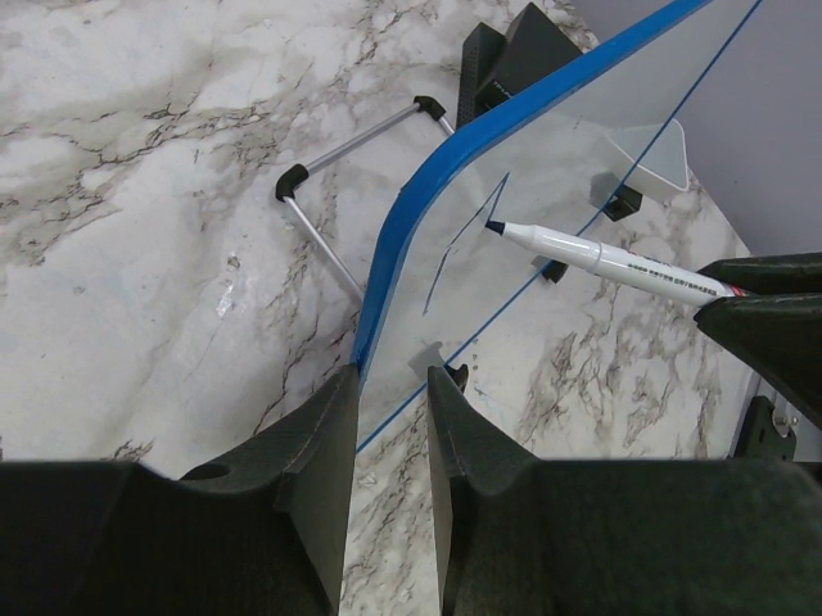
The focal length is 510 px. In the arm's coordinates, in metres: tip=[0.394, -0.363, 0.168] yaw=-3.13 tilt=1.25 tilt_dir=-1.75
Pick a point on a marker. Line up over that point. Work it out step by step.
Marker: pixel (614, 263)
Where the gripper would land: (270, 425)
Error right in the image ≈ 0.052 m
Error up in the image ≈ 0.031 m
Image right, in the arm's axes = (cos(yaw), sin(yaw)) = (cos(-3.13), sin(-3.13)) = (-1.000, -0.012)
Image up, in the arm's axes = (-sin(yaw), cos(yaw)) = (0.012, -1.000)
Move = error right * image right + error up * image up = 0.052 * (-1.000, -0.012) + 0.031 * (0.012, -1.000) = (-0.052, -0.032) m
Goal = tip + move = (0.394, -0.363) + (-0.052, -0.032) = (0.342, -0.395) m
Length of the move = sqrt((-0.052)^2 + (-0.032)^2) = 0.061 m
Lined up to begin with (within 0.02 m)? 0.061 >= 0.02, so no
